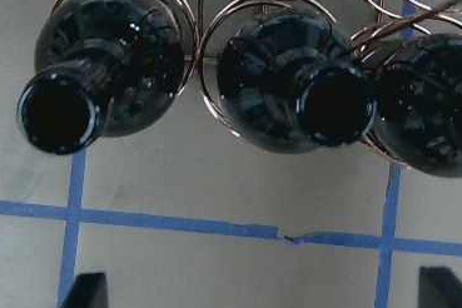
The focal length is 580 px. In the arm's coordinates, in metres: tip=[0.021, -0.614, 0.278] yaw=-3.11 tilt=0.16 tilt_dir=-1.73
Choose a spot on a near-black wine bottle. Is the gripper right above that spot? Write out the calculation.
Near-black wine bottle: at (109, 49)
Where the gripper would land: (224, 176)
Offset right in the image: about -0.052 m
Offset up in the image: about 0.075 m
Image right, in the arm's axes = (cos(yaw), sin(yaw)) = (cos(-3.11), sin(-3.11)) = (-1.000, -0.032)
Image up, in the arm's axes = (-sin(yaw), cos(yaw)) = (0.032, -1.000)
Move = offset right * image right + offset up * image up = -0.052 * (-1.000, -0.032) + 0.075 * (0.032, -1.000) = (0.054, -0.073) m
Target = tip + move = (0.021, -0.614) + (0.054, -0.073) = (0.075, -0.687) m
Distance to move = sqrt(0.054^2 + (-0.073)^2) = 0.091 m
Lined up (within 0.02 m)? 0.091 >= 0.02, so no
